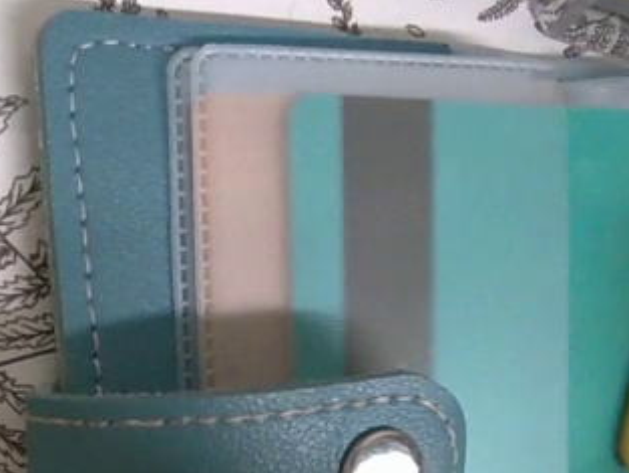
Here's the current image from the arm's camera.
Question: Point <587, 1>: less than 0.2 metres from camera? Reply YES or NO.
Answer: YES.

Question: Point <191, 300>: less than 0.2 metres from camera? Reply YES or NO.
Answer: YES.

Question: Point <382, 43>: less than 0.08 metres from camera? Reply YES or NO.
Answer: NO.

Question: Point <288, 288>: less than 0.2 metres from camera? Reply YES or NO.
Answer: YES.

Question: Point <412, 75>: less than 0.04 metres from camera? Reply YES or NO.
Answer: NO.

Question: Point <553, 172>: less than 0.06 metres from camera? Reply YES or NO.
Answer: NO.

